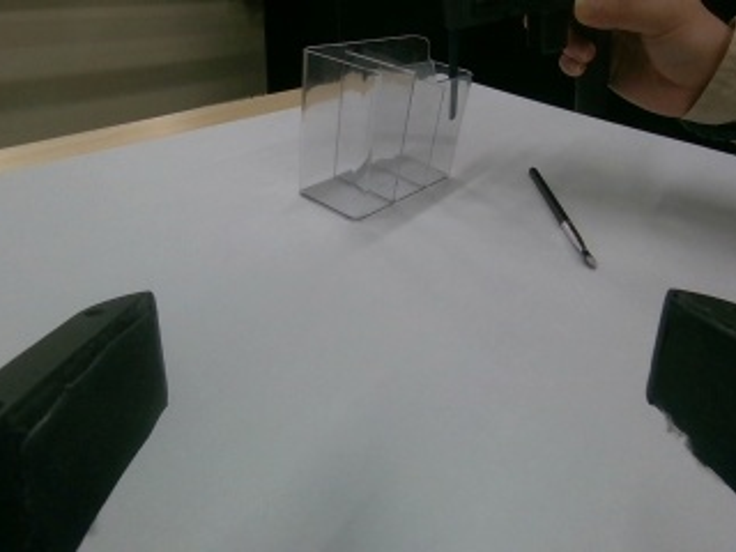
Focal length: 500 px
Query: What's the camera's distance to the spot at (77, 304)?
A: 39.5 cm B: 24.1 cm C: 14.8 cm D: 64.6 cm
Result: B
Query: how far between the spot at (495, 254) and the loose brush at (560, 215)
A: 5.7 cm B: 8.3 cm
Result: B
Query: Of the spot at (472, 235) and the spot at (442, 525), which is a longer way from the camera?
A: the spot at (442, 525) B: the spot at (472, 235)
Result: B
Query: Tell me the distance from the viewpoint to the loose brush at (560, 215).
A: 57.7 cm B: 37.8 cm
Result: B
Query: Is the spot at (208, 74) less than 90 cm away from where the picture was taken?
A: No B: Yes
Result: A
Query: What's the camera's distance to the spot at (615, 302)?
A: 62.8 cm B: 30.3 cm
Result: B
